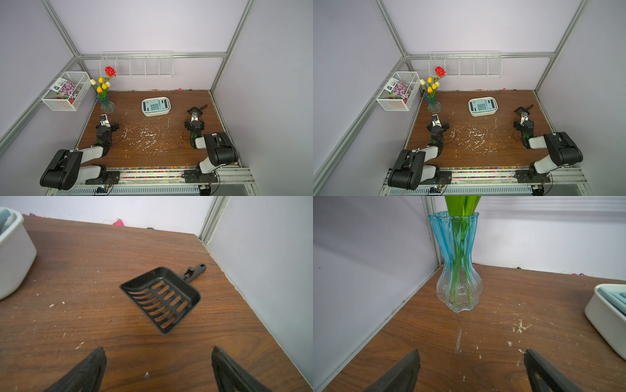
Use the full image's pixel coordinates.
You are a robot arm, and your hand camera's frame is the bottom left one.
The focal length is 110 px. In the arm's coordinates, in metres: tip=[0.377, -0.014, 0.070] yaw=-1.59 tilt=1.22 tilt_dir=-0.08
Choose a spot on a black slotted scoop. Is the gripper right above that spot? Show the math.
Black slotted scoop: at (162, 300)
Spot straight below the gripper: (150, 368)
Gap right in the image ≈ 0.016 m
Gap up in the image ≈ 0.096 m
Image right, in the arm's axes = (cos(yaw), sin(yaw)) = (cos(-1.59), sin(-1.59)) = (-0.019, -1.000)
Image up, in the arm's axes = (-sin(yaw), cos(yaw)) = (1.000, -0.019)
Move = gap right × image right + gap up × image up = 0.016 × (-0.019, -1.000) + 0.096 × (1.000, -0.019) = (0.096, -0.018) m
Target = tip + move = (0.377, -0.014) + (0.096, -0.018) = (0.473, -0.032) m
Distance to move = √(0.096² + (-0.018)²) = 0.098 m
Lined up (within 0.02 m)? 0.098 ≥ 0.02, so no
